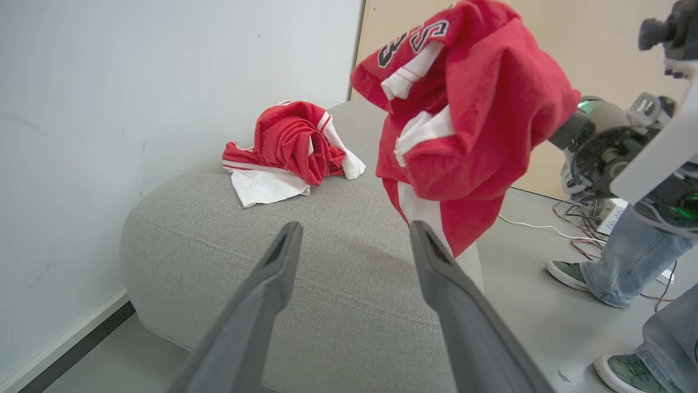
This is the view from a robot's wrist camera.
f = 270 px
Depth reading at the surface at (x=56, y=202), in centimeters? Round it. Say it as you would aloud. thirty-nine centimetres
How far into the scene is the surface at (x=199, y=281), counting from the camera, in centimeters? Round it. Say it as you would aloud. thirty-five centimetres
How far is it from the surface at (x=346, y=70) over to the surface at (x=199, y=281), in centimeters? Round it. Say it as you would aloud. one hundred thirty-five centimetres
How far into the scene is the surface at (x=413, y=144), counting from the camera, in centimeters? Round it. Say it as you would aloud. fifteen centimetres
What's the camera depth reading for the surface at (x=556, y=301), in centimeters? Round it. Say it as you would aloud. eighty-two centimetres
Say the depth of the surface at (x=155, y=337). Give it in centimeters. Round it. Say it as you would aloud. fifty-five centimetres
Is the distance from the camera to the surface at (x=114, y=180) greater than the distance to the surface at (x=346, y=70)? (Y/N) N
